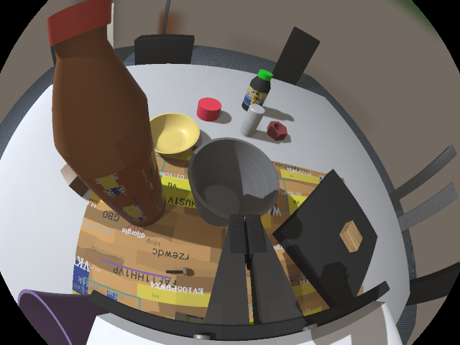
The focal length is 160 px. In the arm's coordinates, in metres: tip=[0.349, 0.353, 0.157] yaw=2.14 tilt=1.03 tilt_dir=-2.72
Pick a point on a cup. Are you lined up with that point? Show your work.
Cup: at (231, 180)
Where the gripper would land if lowered straight down: (215, 242)
Error right in the picture ≈ 0.013 m
Error up in the picture ≈ 0.078 m
Picture right, in the arm's axes = (cos(yaw), sin(yaw)) = (cos(2.14), sin(2.14)) = (-0.539, 0.842)
Picture up, in the arm's axes = (-sin(yaw), cos(yaw)) = (-0.842, -0.539)
Move = error right × picture right + error up × picture up = 0.013 × (-0.539, 0.842) + 0.078 × (-0.842, -0.539) = (-0.073, -0.031) m
New position = tip + move = (0.349, 0.353) + (-0.073, -0.031) = (0.276, 0.322) m
Length of the move = √((-0.073)² + (-0.031)²) = 0.079 m
Lined up (within 0.02 m)? 0.079 ≥ 0.02, so no
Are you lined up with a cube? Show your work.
Cube: at (74, 180)
Where the gripper would land if lowered straight down: (215, 242)
Error right in the picture ≈ -0.194 m
Error up in the picture ≈ 0.030 m
Picture right, in the arm's axes = (cos(yaw), sin(yaw)) = (cos(2.14), sin(2.14)) = (-0.539, 0.842)
Picture up, in the arm's axes = (-sin(yaw), cos(yaw)) = (-0.842, -0.539)
Move = error right × picture right + error up × picture up = -0.194 × (-0.539, 0.842) + 0.030 × (-0.842, -0.539) = (0.079, -0.180) m
New position = tip + move = (0.349, 0.353) + (0.079, -0.180) = (0.428, 0.173) m
Length of the move = √(0.079² + (-0.180)²) = 0.197 m
Lined up (within 0.02 m)? 0.197 ≥ 0.02, so no
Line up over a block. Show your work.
Block: at (351, 236)
Where the gripper would land if lowered straight down: (215, 242)
Error right in the picture ≈ 0.207 m
Error up in the picture ≈ -0.008 m (measured in the arm's xy plane; from this camera angle, the point appears above the landing spot)
Picture right, in the arm's axes = (cos(yaw), sin(yaw)) = (cos(2.14), sin(2.14)) = (-0.539, 0.842)
Picture up, in the arm's axes = (-sin(yaw), cos(yaw)) = (-0.842, -0.539)
Move = error right × picture right + error up × picture up = 0.207 × (-0.539, 0.842) + (-0.008) × (-0.842, -0.539) = (-0.105, 0.179) m
New position = tip + move = (0.349, 0.353) + (-0.105, 0.179) = (0.244, 0.532) m
Length of the move = √((-0.105)² + 0.179²) = 0.208 m
Lined up already (within 0.02 m)? 0.208 ≥ 0.02, so no
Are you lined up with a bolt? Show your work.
Bolt: at (177, 272)
Where the gripper would land if lowered straight down: (215, 242)
Error right in the picture ≈ -0.042 m
Error up in the picture ≈ -0.041 m
Picture right, in the arm's axes = (cos(yaw), sin(yaw)) = (cos(2.14), sin(2.14)) = (-0.539, 0.842)
Picture up, in the arm's axes = (-sin(yaw), cos(yaw)) = (-0.842, -0.539)
Move = error right × picture right + error up × picture up = -0.042 × (-0.539, 0.842) + (-0.041) × (-0.842, -0.539) = (0.057, -0.013) m
New position = tip + move = (0.349, 0.353) + (0.057, -0.013) = (0.406, 0.340) m
Length of the move = √(0.057² + (-0.013)²) = 0.058 m
Lined up (within 0.02 m)? 0.058 ≥ 0.02, so no
